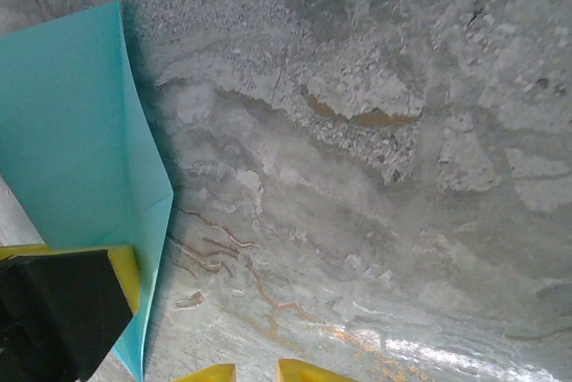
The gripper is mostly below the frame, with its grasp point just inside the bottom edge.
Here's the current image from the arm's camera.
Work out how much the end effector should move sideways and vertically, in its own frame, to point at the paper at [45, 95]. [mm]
It's 97 millimeters left and 52 millimeters up in the gripper's frame.
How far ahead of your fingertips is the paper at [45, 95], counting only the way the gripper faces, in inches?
Looks like 4.8 inches.
